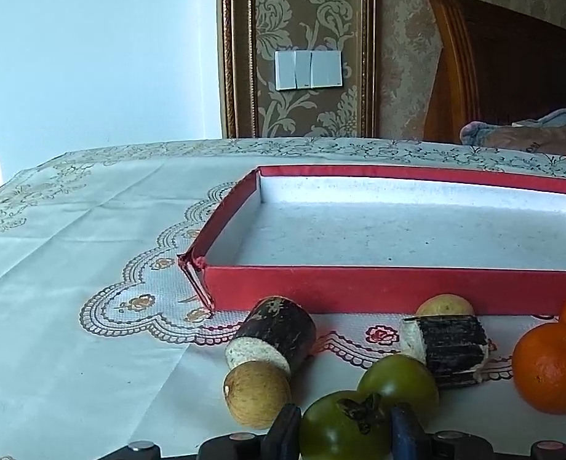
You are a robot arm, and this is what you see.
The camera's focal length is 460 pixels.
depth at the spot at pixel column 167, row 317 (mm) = 265
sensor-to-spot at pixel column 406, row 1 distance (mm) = 1163
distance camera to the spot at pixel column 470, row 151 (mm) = 635
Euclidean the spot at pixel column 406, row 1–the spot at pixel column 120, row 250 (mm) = 1145
